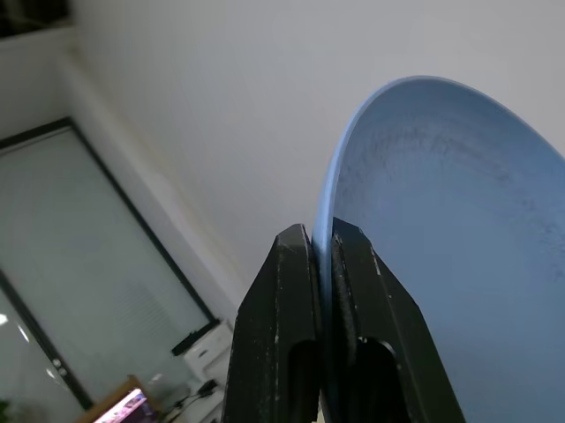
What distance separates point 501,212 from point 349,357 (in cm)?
15.0

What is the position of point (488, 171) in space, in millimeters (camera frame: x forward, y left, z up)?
(172, -105, 20)

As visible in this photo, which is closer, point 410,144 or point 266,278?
point 266,278

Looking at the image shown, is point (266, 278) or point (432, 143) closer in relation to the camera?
point (266, 278)

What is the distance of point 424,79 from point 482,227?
7.3cm

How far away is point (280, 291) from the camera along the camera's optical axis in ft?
0.221

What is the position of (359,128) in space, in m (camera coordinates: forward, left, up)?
(0.126, -0.030, 0.030)

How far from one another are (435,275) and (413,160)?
4.8 centimetres

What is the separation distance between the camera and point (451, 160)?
0.160 metres

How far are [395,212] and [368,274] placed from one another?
0.076 metres

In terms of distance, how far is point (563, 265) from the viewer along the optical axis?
0.178 meters

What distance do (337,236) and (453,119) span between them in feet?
0.375

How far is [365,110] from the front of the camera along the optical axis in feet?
0.388

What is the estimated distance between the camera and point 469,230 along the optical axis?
0.154 metres

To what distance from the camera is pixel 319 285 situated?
7.5 cm

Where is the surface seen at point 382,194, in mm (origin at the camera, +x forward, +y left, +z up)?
(137, -41, 7)

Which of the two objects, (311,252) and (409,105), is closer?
(311,252)

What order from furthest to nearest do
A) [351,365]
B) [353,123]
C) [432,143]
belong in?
1. [432,143]
2. [353,123]
3. [351,365]

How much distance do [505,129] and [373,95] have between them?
0.314 feet

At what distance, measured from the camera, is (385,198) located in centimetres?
13.7

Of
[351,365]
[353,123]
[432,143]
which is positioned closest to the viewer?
[351,365]

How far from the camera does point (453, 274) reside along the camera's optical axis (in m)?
0.140

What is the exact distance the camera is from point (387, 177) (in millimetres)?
138
